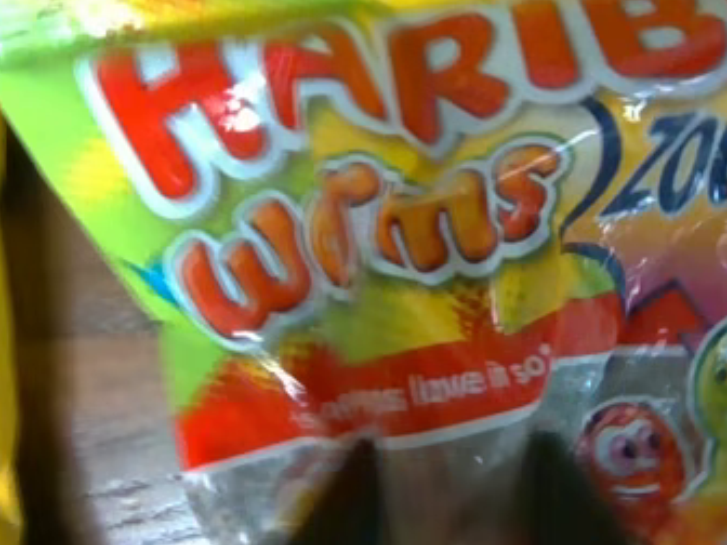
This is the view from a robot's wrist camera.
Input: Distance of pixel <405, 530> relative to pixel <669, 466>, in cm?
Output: 3.6
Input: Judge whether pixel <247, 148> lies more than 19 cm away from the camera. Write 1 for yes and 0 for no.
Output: 0
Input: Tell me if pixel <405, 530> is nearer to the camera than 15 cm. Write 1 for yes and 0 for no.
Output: 1
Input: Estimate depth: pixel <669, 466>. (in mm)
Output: 92
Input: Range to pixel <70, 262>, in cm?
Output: 12.0
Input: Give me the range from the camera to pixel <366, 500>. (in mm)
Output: 79
